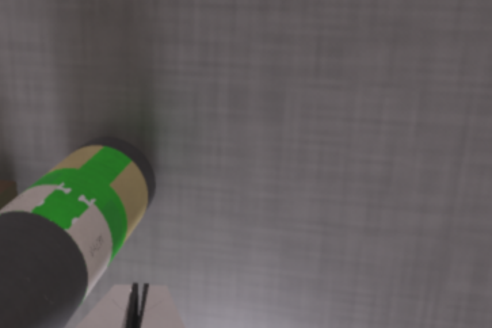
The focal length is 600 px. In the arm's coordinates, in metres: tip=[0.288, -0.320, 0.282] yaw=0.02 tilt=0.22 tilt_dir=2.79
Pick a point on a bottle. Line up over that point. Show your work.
Bottle: pixel (21, 277)
Spot straight below the gripper: (258, 85)
Offset right in the picture: about -0.064 m
Offset up in the picture: about -0.044 m
Picture right, in the arm's axes = (cos(yaw), sin(yaw)) = (cos(0.02), sin(0.02)) = (1.000, 0.020)
Picture up, in the arm's axes = (-sin(yaw), cos(yaw)) = (-0.020, 1.000)
Move = offset right * picture right + offset up * picture up = -0.064 * (1.000, 0.020) + (-0.044) * (-0.020, 1.000) = (-0.063, -0.045) m
New position = tip + move = (0.288, -0.320) + (-0.063, -0.045) = (0.225, -0.365) m
Length of the move = sqrt((-0.063)^2 + (-0.045)^2) = 0.077 m
Lined up to begin with (within 0.02 m)? 0.077 >= 0.02, so no
